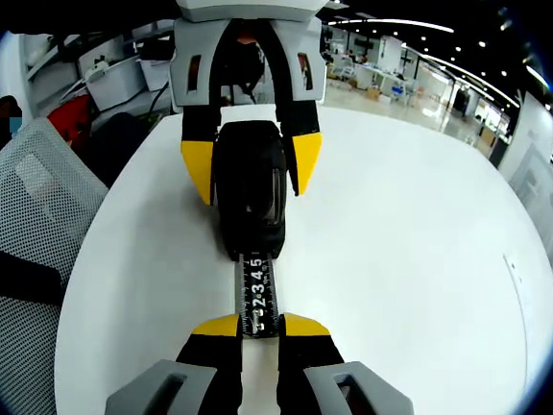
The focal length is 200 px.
the black tape measure width estimate	2 cm
depth at the black tape measure	12 cm
